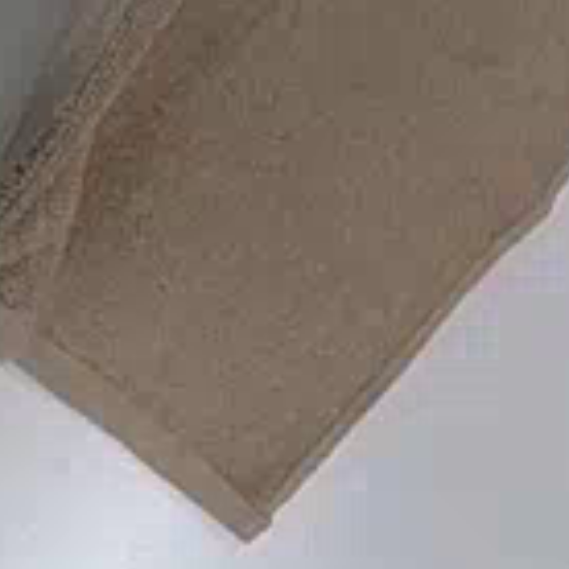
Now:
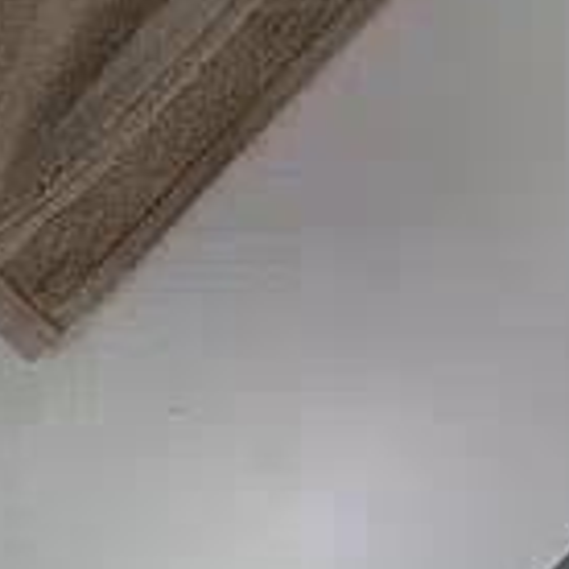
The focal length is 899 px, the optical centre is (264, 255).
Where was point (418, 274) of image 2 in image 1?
[496, 445]
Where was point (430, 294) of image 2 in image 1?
[502, 457]
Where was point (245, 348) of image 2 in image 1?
[392, 507]
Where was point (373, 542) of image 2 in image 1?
out of view
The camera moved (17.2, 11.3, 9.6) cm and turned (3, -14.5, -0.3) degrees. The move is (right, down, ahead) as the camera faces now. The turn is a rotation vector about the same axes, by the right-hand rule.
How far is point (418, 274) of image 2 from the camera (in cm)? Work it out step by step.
Match in image 1: (496, 445)
Lens distortion: small
Without the rotation = (496, 445) rotated by (-3, 14.5, 0.3) degrees = (766, 520)
Disparity in x = 766 - 418 = 348 px
Pixels from centre = 766 - 264 = 502 px
Depth = (focal length * move right - pixels from centre * move ahead) / disparity = (899 * 17.2 - 502 * 9.6) / 348 = (15462.8 - 4819.2) / 348 = 10643.6 / 348 = 30.6 cm
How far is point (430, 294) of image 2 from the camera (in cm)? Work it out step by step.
Match in image 1: (502, 457)
Lens distortion: small
Without the rotation = (502, 457) rotated by (-3, 14.5, 0.3) degrees = (773, 535)
Disparity in x = 773 - 430 = 343 px
Pixels from centre = 773 - 264 = 509 px
Depth = (focal length * move right - pixels from centre * move ahead) / disparity = (899 * 17.2 - 509 * 9.6) / 343 = (15462.8 - 4886.4) / 343 = 10576.4 / 343 = 30.8 cm
